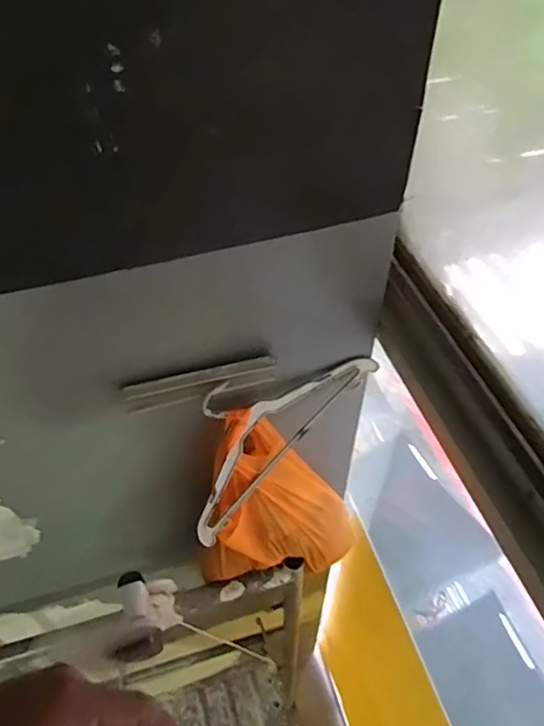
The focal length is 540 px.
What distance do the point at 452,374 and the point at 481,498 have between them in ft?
0.557

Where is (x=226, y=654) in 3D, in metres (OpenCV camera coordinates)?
(-0.118, 0.750, 1.396)

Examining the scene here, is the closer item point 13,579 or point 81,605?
point 13,579

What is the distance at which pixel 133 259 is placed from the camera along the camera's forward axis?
635 mm

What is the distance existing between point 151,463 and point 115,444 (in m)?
0.098

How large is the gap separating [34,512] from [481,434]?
2.421ft

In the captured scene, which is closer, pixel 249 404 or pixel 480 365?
pixel 480 365

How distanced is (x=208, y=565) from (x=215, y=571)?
0.059 feet

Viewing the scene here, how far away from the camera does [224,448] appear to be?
34.02 inches

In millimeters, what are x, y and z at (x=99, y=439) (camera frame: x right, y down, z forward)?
(-279, 123, 879)

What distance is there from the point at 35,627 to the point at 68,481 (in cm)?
50.8

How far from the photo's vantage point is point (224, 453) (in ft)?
2.839

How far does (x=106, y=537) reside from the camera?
1051mm

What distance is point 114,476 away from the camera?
96.0cm

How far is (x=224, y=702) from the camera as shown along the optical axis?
132.2cm

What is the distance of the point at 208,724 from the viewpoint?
1.299 m

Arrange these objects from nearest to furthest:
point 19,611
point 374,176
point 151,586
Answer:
point 374,176
point 151,586
point 19,611

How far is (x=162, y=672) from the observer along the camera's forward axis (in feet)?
4.595

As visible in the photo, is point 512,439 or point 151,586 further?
point 151,586

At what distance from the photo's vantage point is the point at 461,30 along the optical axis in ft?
2.271

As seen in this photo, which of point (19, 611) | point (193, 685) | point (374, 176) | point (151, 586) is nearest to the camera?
point (374, 176)

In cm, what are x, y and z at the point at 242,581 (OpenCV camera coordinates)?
(-5.9, 43.8, 109.1)

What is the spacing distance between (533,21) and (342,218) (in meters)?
0.319
